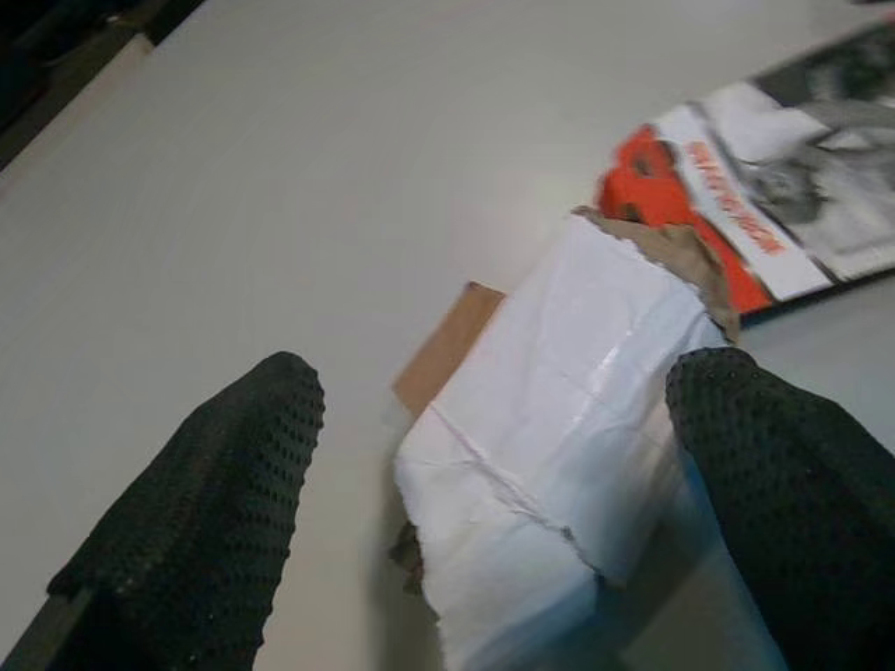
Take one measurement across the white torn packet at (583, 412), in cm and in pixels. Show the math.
Actual size ≈ 7.9 cm
Endpoints: (437, 615), (680, 280)
Size in pixels = √((680 - 437)² + (615 - 280)²) = 414 px
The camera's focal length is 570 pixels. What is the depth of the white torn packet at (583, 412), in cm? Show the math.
Depth = focal length × actual size / size in pixels = 570 × 7.9 / 414 = 10.9 cm
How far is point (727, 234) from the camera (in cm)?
14.0
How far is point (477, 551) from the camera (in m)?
0.10
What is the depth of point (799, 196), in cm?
13.9
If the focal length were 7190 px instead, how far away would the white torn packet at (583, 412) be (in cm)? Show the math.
Depth = focal length × actual size / size in pixels = 7190 × 7.9 / 414 = 137.2 cm
